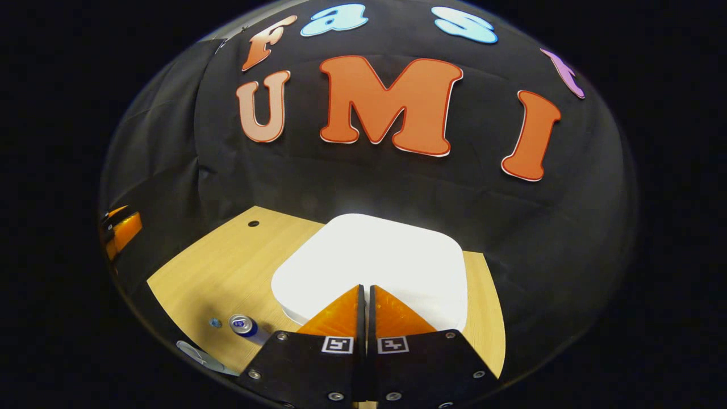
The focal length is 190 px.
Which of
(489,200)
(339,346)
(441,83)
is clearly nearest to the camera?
(339,346)

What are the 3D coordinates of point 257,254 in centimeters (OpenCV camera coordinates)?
(-36.0, 17.1, 51.7)

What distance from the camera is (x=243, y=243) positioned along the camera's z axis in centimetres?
55.2

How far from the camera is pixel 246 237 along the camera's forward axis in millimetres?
585

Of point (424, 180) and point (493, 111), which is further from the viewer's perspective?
point (424, 180)

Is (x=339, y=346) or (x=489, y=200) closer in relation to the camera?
(x=339, y=346)

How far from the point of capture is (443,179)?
485mm

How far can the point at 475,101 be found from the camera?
31.8cm

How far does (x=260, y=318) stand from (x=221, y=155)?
2.441ft

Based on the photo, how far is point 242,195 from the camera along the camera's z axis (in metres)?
0.735

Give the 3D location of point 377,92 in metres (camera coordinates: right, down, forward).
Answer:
(0.033, -0.338, 0.376)

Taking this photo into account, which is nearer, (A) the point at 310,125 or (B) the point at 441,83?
(B) the point at 441,83

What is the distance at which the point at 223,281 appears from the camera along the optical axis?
369 mm

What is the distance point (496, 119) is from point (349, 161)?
1.492 ft

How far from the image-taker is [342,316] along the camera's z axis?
0.315 ft

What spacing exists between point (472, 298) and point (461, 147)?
1.554 feet

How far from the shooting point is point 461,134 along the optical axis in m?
0.390

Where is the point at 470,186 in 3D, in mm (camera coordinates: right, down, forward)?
(312, -78, 470)

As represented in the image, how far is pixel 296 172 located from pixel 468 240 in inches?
27.16

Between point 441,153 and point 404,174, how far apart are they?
129 millimetres

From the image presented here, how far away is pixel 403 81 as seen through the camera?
33.9 centimetres

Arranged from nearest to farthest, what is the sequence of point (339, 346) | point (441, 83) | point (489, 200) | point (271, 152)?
point (339, 346)
point (441, 83)
point (489, 200)
point (271, 152)

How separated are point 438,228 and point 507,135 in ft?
1.370
